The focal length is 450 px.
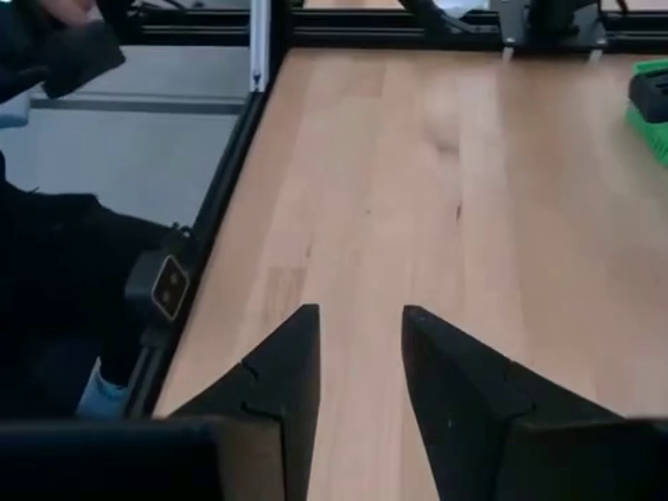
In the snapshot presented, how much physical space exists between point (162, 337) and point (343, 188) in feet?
0.747

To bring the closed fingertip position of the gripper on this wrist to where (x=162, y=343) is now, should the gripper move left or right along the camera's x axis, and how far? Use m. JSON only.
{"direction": "left", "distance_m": 0.151}

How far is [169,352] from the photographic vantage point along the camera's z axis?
0.371 m

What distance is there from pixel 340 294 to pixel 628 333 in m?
0.232

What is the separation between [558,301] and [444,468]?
343 millimetres

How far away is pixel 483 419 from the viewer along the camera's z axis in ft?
0.221

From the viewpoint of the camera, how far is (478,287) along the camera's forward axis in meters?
0.394

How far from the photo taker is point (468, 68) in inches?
22.94

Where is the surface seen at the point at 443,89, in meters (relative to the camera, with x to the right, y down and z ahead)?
(0.135, -0.199, 0.561)

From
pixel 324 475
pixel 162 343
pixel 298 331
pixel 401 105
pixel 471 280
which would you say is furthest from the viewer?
pixel 401 105

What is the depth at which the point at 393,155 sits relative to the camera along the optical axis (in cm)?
49.7

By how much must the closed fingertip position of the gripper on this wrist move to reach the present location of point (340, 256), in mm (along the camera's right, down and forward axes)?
(-2, -12, 312)

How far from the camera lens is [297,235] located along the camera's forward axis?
440 millimetres

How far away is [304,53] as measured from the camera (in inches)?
24.70

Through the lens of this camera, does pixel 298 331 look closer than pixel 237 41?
Yes

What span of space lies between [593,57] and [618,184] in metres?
0.221

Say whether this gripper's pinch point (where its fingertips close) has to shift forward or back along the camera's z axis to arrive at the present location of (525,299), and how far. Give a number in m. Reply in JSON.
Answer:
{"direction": "forward", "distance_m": 0.275}

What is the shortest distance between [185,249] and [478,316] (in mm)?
269

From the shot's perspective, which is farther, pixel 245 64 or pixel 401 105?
pixel 245 64

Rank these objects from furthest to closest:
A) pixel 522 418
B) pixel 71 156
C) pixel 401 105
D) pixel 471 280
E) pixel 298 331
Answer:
pixel 71 156 > pixel 401 105 > pixel 471 280 > pixel 298 331 > pixel 522 418

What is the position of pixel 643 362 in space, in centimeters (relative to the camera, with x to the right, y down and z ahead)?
(23.6, 8.5, 34.7)

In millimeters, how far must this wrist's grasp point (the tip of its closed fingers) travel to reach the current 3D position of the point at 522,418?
53

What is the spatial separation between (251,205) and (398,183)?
0.155 meters

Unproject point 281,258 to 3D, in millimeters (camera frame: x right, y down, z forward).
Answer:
(-49, 7, 425)

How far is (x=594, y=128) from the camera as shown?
503 millimetres

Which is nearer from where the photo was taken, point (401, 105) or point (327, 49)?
point (401, 105)

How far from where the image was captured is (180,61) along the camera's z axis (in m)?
1.621
